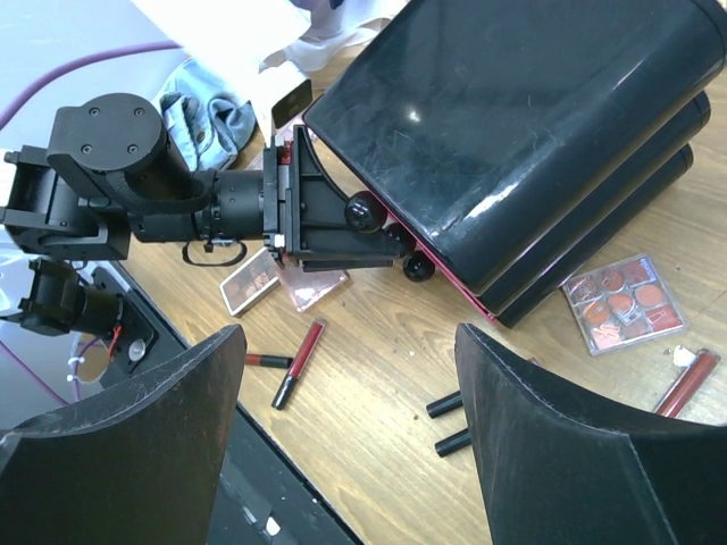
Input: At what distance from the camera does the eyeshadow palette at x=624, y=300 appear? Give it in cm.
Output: 35.8cm.
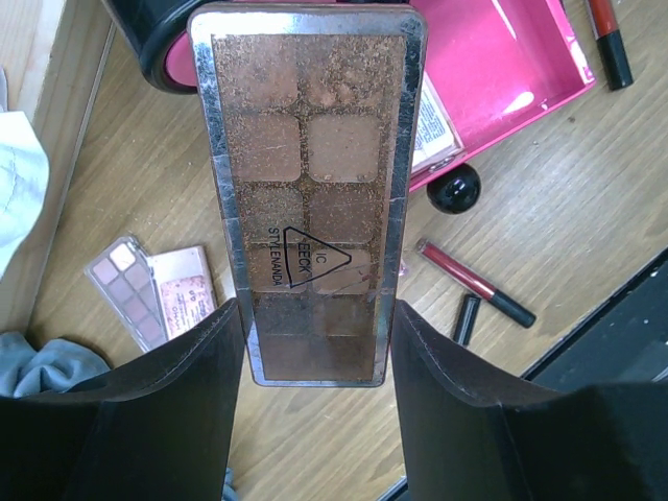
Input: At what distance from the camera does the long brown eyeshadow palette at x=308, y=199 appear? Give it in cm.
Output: 10.7cm.
